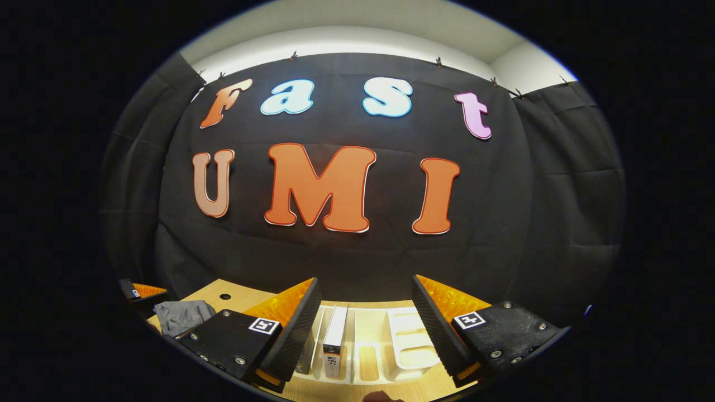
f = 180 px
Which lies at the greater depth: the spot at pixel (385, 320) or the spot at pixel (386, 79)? the spot at pixel (386, 79)
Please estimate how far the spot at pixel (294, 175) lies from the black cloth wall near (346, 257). approximately 37 centimetres
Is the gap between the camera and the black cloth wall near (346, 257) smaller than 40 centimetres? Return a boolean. false
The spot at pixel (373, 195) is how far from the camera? approximately 58 centimetres
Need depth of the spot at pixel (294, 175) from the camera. approximately 56 centimetres
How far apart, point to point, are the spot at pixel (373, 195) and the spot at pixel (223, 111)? approximately 78 centimetres
